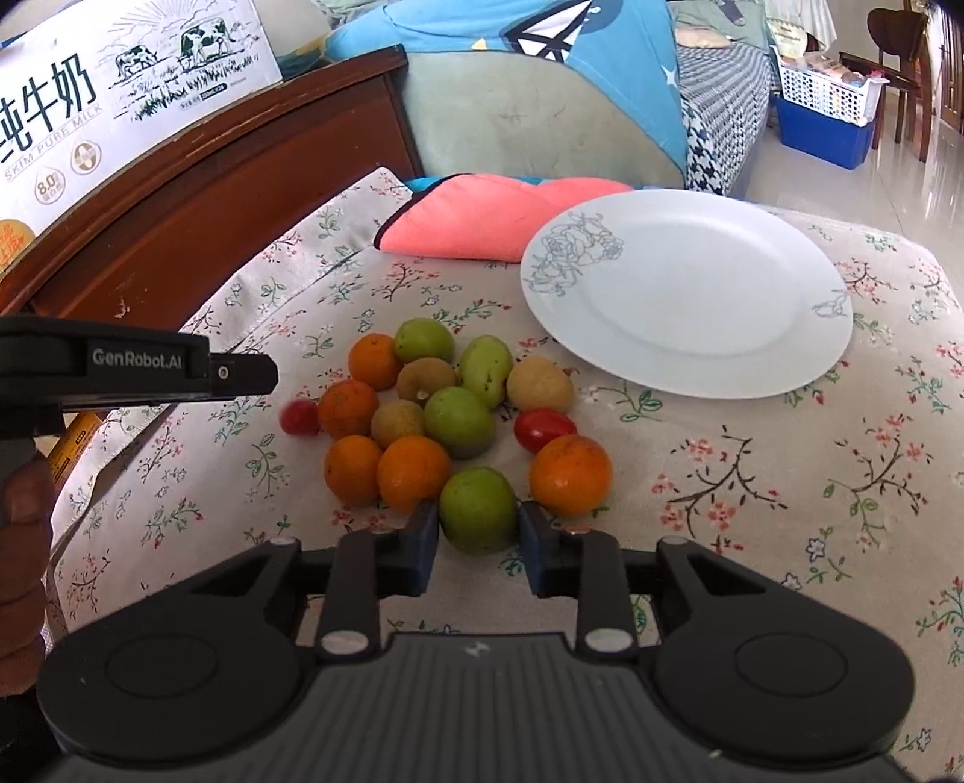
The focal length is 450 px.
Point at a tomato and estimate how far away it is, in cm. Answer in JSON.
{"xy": [540, 425], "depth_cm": 18.3}
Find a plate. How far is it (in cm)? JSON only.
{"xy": [681, 292], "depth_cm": 23.6}
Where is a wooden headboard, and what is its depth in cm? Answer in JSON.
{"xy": [152, 243], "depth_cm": 28.3}
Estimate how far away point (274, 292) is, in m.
0.360
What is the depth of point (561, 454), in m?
0.155
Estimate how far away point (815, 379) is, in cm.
16.5
